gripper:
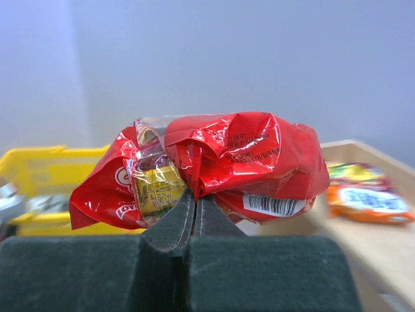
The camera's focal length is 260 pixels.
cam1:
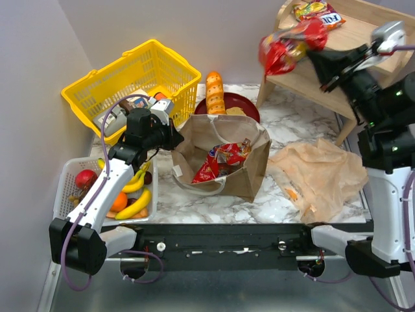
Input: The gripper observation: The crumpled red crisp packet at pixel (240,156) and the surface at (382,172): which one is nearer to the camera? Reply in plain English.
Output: The crumpled red crisp packet at pixel (240,156), by the look of it.
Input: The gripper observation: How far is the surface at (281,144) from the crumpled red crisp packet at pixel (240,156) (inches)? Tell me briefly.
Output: Close to 0.9 inches.
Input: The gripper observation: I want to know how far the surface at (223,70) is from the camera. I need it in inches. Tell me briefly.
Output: Close to 26.2 inches.
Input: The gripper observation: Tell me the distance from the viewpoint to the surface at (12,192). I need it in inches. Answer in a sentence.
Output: I'd estimate 17.3 inches.
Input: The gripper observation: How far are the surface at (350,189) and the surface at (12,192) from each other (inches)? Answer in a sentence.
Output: I'd say 22.4 inches.
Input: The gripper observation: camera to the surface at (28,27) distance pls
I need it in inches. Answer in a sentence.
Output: It's about 28.5 inches away.
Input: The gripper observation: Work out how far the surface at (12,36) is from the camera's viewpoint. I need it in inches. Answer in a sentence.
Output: It's roughly 27.6 inches from the lens.
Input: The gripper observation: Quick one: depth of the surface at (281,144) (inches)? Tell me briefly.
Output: About 5.5 inches.
